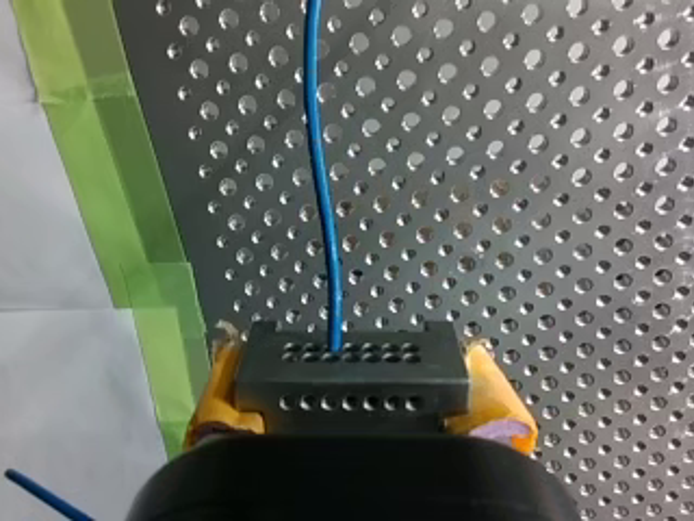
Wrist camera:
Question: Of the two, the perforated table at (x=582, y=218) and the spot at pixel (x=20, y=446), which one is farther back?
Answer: spot at pixel (x=20, y=446)

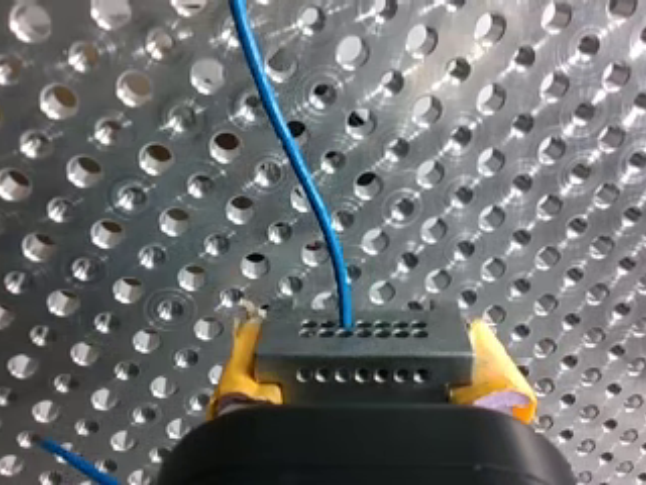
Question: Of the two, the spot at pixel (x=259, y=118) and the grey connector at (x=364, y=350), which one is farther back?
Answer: spot at pixel (x=259, y=118)

